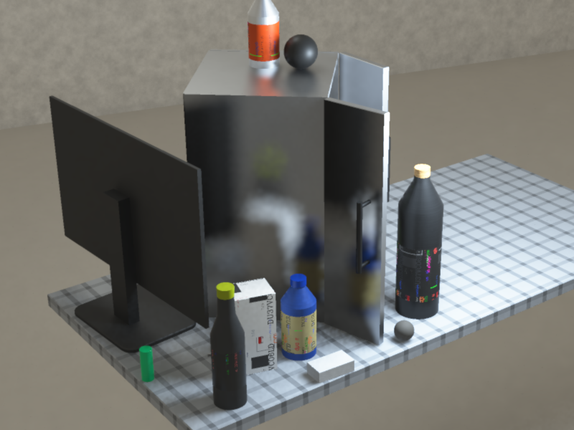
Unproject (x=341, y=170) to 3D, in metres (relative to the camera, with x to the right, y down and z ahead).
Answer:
(0.099, -0.082, 2.044)

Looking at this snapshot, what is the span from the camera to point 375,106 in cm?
221.8

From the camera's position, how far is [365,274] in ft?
6.874

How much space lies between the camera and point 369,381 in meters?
3.330

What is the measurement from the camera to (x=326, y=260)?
2.149 metres

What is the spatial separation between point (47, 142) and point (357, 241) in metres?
3.351

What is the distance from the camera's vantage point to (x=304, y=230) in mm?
2138

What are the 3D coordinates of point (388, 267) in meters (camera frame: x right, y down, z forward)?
(0.220, 0.114, 2.425)

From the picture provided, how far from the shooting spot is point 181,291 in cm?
205.3

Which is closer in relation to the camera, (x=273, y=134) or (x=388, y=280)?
(x=273, y=134)

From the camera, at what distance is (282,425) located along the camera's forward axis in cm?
314.0

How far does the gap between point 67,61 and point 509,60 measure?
94.98 inches

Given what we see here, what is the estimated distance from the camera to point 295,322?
206.1 centimetres

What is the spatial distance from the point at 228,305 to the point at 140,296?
46.9 centimetres

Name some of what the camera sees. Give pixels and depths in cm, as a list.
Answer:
- ball [300,51]: 212.7 cm
- monitor [133,228]: 213.0 cm

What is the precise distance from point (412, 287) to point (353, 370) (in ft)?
0.771

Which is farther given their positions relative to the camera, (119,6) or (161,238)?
(119,6)
